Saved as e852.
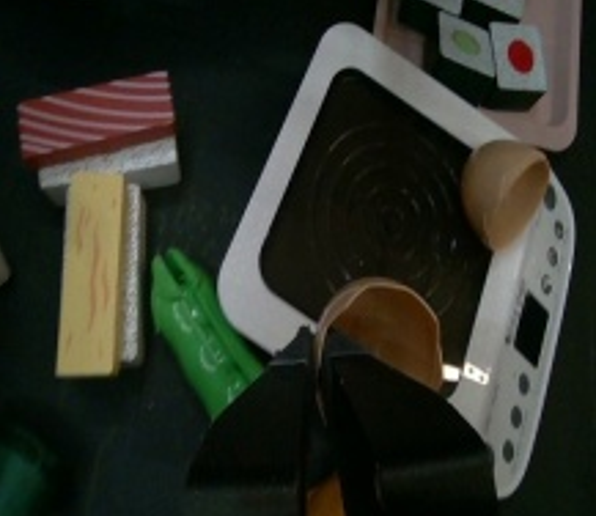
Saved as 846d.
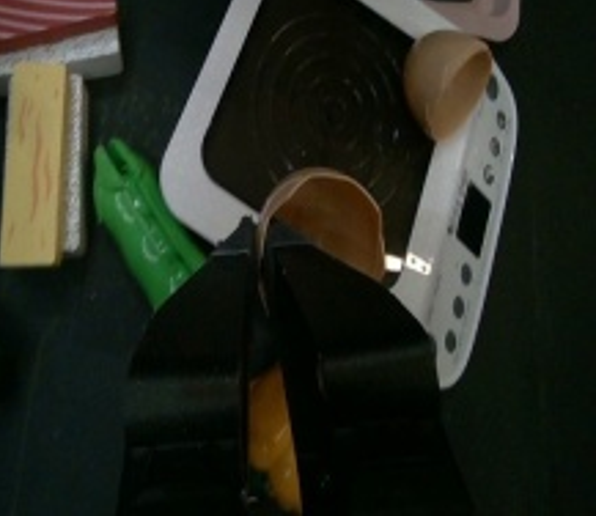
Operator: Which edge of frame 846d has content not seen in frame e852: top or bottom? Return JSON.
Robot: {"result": "bottom"}
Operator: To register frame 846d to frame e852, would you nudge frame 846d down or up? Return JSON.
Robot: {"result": "down"}
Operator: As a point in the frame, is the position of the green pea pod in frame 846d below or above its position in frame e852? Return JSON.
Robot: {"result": "above"}
